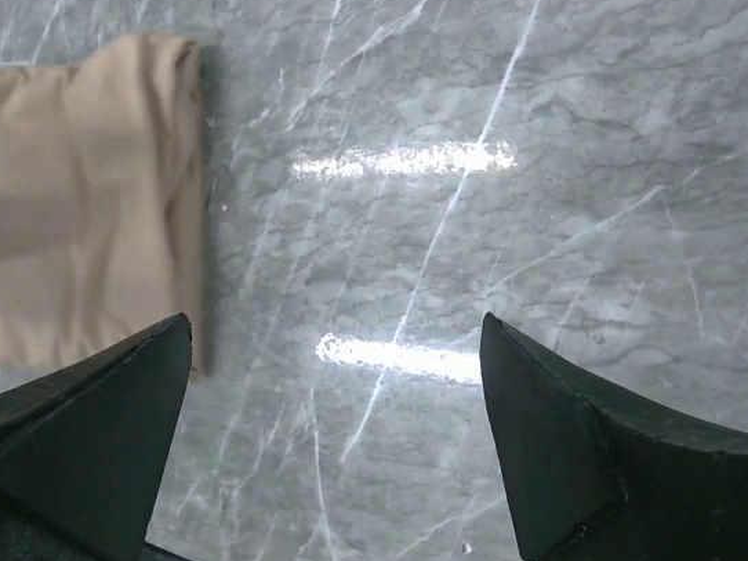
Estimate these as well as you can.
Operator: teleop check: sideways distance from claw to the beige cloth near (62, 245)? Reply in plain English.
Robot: My estimate is 19.3 cm left.
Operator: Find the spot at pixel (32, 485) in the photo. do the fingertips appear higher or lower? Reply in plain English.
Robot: In the photo, the fingertips appear higher than the spot at pixel (32, 485).
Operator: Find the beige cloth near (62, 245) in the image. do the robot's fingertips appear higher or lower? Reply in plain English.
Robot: In the image, the robot's fingertips appear lower than the beige cloth near (62, 245).
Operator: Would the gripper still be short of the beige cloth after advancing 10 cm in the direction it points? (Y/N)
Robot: Y
